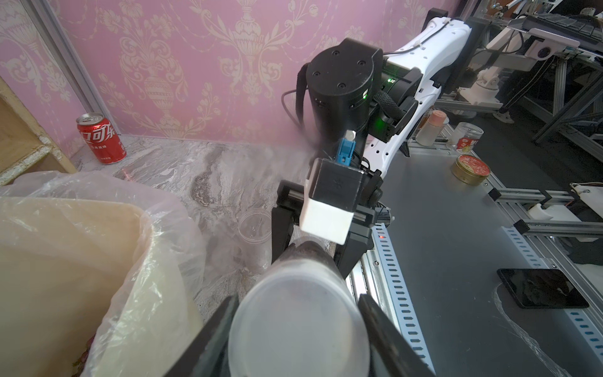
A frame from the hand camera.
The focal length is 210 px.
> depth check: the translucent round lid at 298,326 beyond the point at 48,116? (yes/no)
no
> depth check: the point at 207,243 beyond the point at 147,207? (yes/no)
yes
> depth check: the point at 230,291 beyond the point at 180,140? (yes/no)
no
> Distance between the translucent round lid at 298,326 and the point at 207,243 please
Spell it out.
forty-four centimetres
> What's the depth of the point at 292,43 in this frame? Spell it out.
fifty-seven centimetres
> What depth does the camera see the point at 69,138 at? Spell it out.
sixty centimetres
